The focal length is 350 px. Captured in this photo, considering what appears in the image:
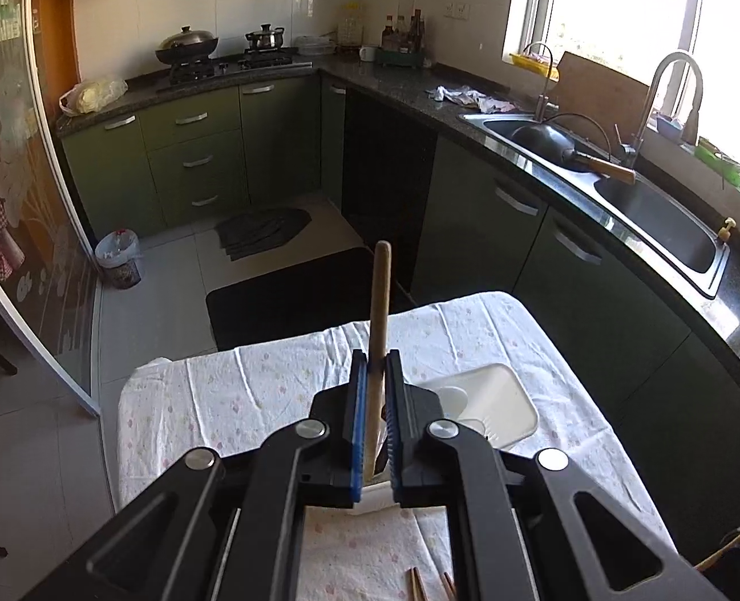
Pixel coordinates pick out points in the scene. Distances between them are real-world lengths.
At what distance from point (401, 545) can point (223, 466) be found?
0.979 feet

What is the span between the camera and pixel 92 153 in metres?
1.089

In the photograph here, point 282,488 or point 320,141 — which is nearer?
point 282,488

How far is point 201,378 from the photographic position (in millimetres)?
393

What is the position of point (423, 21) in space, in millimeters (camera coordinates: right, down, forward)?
(269, -1407, 1357)

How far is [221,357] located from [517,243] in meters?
0.690

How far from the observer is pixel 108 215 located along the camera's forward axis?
1335mm

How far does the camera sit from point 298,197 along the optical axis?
194.0 cm

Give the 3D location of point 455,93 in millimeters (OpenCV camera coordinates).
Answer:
(301, -723, 1052)

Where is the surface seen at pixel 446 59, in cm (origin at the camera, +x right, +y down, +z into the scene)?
(37.2, -116.5, 138.3)

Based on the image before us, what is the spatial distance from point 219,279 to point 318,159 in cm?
82.0

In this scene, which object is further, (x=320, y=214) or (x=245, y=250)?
(x=320, y=214)

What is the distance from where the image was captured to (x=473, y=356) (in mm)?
446

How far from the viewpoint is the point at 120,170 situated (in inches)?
48.31

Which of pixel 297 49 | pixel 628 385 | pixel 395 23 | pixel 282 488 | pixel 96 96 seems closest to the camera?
pixel 282 488

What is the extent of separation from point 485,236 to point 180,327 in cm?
120.3

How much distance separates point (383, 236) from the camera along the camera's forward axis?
1438mm

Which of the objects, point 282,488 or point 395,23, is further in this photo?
point 395,23

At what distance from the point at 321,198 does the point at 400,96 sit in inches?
40.82

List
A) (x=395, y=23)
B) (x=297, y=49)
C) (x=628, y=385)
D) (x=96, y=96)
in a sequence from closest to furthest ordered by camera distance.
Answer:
(x=628, y=385), (x=96, y=96), (x=395, y=23), (x=297, y=49)

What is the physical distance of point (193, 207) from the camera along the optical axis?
5.205 ft

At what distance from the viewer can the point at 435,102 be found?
987mm

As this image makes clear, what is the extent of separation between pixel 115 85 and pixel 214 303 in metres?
1.152
